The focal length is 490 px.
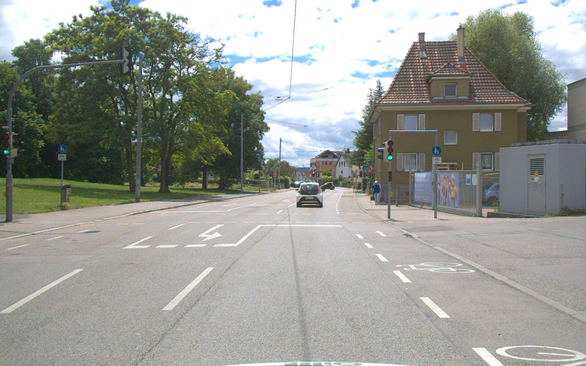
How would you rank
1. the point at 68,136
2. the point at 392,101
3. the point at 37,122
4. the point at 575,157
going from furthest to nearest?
the point at 37,122 → the point at 68,136 → the point at 392,101 → the point at 575,157

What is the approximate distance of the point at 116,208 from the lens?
29.7 m

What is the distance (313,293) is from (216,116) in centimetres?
4126

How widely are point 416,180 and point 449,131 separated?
337 inches

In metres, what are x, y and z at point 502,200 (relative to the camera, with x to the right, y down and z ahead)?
(8.78, 0.84, 21.11)

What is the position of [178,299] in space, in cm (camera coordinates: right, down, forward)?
(-160, 152, 659)

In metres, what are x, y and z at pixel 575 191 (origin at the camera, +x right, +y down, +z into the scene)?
(10.53, 0.43, 18.67)

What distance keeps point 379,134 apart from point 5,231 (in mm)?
29480

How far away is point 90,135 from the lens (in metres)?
41.7

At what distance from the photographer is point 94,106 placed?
4274 cm

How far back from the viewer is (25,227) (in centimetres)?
1866

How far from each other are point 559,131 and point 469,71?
20686mm

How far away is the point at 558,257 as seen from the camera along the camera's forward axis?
9.79 meters

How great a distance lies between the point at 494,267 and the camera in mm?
9133

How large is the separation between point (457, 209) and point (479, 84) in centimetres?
1651

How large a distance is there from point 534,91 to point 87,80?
135 ft

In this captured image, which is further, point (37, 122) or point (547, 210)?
point (37, 122)

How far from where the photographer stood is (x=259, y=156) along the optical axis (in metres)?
69.7

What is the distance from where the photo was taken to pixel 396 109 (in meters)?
36.1

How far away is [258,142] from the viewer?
68130 mm

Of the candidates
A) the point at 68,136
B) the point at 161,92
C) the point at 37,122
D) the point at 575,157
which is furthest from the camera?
the point at 37,122

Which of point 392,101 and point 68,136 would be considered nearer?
point 392,101

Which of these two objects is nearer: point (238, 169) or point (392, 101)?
point (392, 101)
